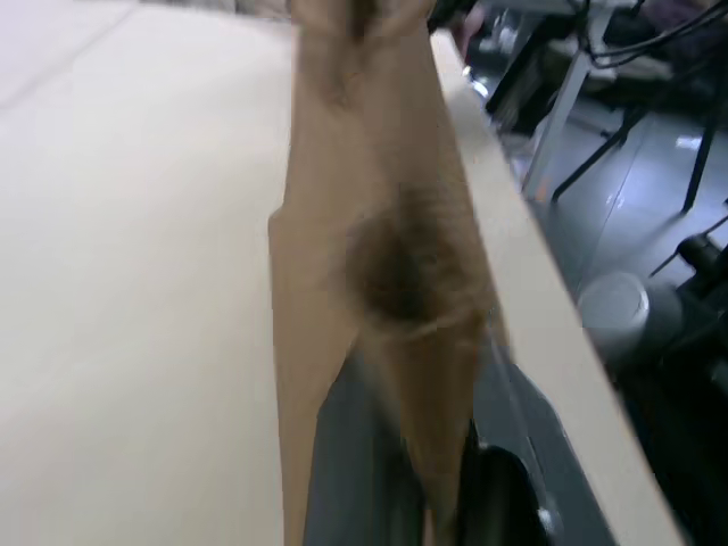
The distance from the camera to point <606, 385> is 21.3 cm.
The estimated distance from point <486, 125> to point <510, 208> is 12.5 cm.
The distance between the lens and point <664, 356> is 38.6 cm.
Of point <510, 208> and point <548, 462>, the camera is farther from point <510, 208>.
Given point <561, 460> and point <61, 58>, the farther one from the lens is point <61, 58>.
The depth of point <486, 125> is 39.9 cm.
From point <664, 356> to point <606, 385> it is 22.9 cm.
